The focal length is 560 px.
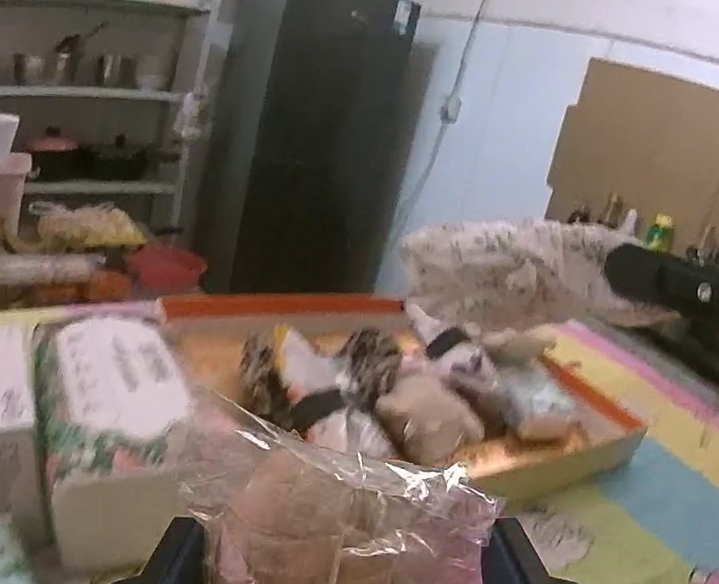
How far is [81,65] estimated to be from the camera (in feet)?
6.16

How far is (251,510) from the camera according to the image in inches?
3.76

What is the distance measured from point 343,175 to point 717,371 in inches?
63.03

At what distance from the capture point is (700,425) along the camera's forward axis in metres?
0.49

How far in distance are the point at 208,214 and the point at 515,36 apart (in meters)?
1.40

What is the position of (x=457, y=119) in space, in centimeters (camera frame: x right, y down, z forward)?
(38.7, -69.6, 216.8)

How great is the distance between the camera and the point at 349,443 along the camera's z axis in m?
0.28

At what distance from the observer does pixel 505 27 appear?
195.6 cm

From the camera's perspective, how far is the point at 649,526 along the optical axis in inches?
12.26

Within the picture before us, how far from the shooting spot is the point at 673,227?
145.4cm

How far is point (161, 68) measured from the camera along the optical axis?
2.07 meters

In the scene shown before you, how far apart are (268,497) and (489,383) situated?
0.942ft

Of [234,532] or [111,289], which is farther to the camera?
[111,289]

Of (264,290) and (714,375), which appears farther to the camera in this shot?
(264,290)

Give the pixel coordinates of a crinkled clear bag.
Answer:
[337, 578]

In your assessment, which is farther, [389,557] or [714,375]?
[714,375]

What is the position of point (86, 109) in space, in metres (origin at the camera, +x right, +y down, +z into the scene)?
(-1.047, -0.751, 1.946)

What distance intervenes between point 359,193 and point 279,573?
7.382 feet
